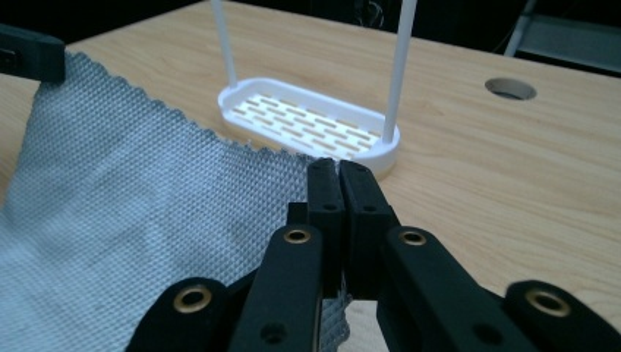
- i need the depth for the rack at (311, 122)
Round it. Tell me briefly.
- The rack at (311, 122) is at a depth of 11 inches.
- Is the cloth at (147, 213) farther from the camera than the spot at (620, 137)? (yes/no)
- no
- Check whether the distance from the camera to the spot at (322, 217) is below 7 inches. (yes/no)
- yes
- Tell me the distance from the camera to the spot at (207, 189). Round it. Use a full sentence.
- From the look of it, the spot at (207, 189) is 7 inches from the camera.
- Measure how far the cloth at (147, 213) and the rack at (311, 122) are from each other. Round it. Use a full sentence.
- The Euclidean distance from the cloth at (147, 213) to the rack at (311, 122) measures 6 inches.
